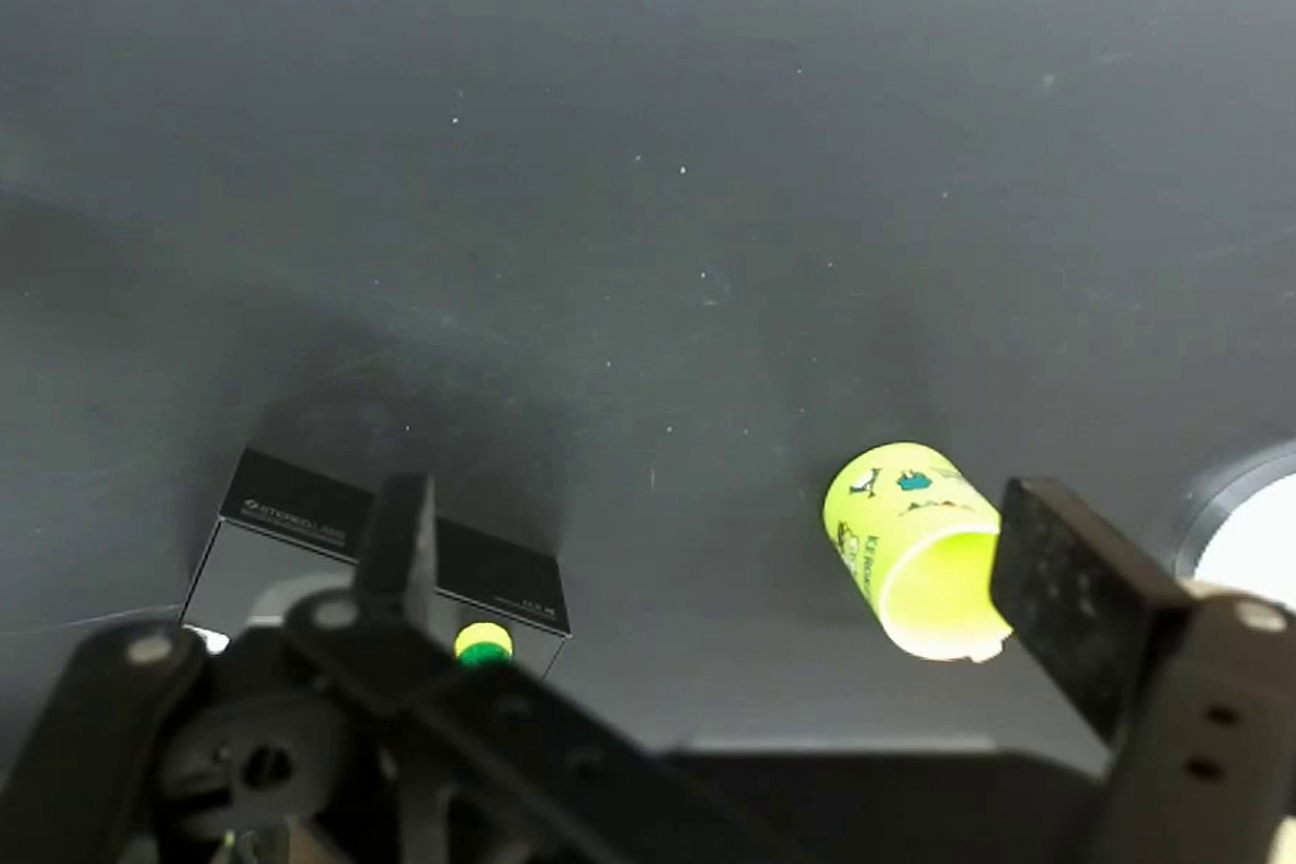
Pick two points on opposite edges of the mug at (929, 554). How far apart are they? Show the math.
True span ≈ 13.2 cm
Endpoints: (869, 450), (990, 658)
Span in pixels = √((990 - 869)² + (658 - 450)²) = 241 px
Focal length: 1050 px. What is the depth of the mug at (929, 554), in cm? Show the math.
Distance from the camera = focal length · true span / span in pixels = 1050 · 13.2 / 241 = 57.5 cm
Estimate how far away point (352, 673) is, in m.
0.105
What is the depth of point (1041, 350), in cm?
60.6
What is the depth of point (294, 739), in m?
0.114
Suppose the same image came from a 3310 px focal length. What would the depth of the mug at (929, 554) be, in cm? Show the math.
Distance from the camera = focal length · true span / span in pixels = 3310 · 13.2 / 241 = 181.3 cm
